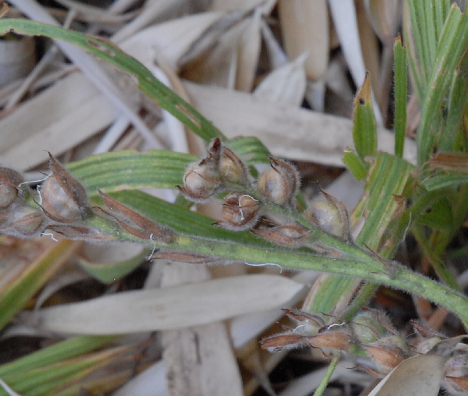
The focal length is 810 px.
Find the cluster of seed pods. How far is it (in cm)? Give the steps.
Pixel: (258, 197)
Opposite edges: (187, 169), (345, 231)
Size in the image = √((345 - 187)² + (231 - 169)²) = 170 px
Physical size ≈ 3.5 cm
Depth = focal length × physical size / size in the image = 810 × 3.5 / 170 = 16.7 cm
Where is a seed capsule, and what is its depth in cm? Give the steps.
Pixel: (63, 196)
Opposite edges: (49, 153), (72, 221)
Size in the image = √((72 - 49)² + (221 - 153)²) = 72 px
Physical size ≈ 1.4 cm
Depth = focal length × physical size / size in the image = 810 × 1.4 / 72 = 15.8 cm
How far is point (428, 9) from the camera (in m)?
0.213
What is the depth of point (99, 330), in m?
0.244
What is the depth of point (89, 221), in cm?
16.7
